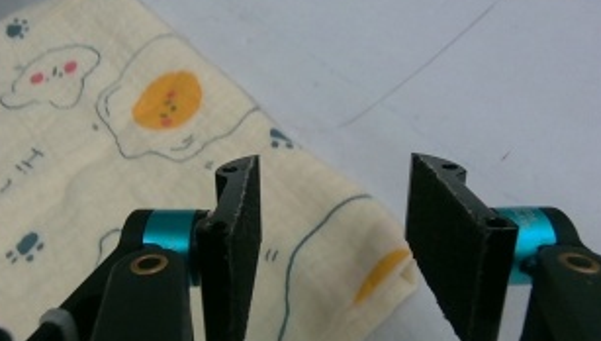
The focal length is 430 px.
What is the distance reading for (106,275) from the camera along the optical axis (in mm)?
69

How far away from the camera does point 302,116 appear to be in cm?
19.0

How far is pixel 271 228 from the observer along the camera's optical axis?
16.4 cm

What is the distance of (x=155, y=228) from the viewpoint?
0.252 feet

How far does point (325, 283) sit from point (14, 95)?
0.693 feet

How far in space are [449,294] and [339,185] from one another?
8.7cm

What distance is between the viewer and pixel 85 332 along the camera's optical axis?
65 mm

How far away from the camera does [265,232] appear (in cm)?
16.4

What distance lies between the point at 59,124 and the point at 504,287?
0.22 m

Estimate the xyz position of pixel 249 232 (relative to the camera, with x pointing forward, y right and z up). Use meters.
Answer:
(0.088, -0.011, -0.013)

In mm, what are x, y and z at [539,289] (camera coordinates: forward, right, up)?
(67, 38, -19)

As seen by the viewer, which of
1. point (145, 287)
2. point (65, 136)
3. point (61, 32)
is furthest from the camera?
point (61, 32)

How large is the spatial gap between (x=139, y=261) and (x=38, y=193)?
0.16 m

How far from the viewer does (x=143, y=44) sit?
0.24m

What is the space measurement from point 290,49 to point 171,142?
74 mm

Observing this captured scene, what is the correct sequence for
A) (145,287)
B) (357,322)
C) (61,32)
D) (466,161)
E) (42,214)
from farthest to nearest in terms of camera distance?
(61,32) → (42,214) → (466,161) → (357,322) → (145,287)

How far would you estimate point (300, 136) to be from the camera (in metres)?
0.18

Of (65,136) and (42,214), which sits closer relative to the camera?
(42,214)

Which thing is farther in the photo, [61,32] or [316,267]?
[61,32]

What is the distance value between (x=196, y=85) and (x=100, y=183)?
6.6cm

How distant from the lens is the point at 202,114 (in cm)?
20.2

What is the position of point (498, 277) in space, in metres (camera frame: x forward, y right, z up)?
(0.073, 0.034, -0.018)
